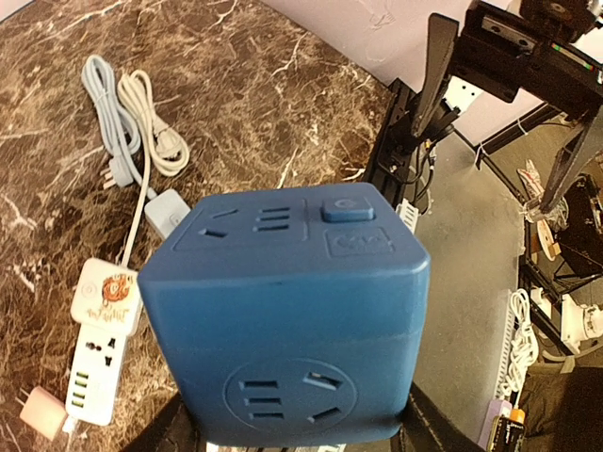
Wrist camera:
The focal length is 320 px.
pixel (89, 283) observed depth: 22.8 cm.
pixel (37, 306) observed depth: 26.7 cm.
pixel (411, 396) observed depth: 7.6 cm.
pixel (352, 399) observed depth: 6.8 cm.
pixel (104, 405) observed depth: 24.5 cm.
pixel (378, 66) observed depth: 69.6 cm.
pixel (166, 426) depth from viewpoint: 6.3 cm.
